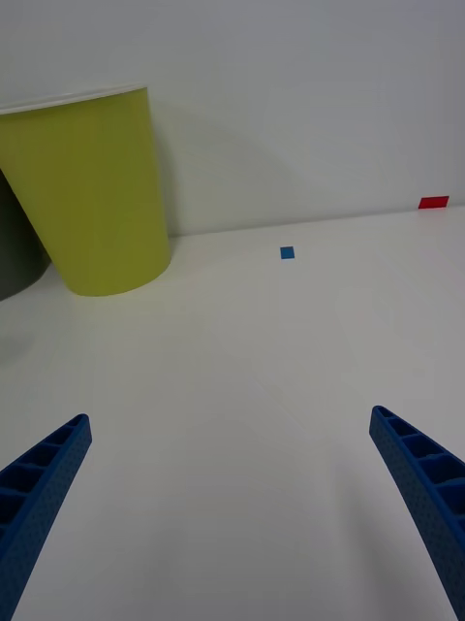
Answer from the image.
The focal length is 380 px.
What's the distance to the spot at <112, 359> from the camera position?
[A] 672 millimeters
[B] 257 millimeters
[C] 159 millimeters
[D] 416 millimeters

D

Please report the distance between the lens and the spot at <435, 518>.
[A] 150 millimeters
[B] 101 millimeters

B

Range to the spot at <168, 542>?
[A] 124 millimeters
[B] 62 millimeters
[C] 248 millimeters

C

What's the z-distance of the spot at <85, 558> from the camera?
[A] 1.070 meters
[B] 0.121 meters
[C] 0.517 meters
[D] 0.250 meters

D

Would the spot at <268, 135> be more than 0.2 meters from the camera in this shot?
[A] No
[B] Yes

B

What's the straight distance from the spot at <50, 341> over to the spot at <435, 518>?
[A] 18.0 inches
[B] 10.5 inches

A

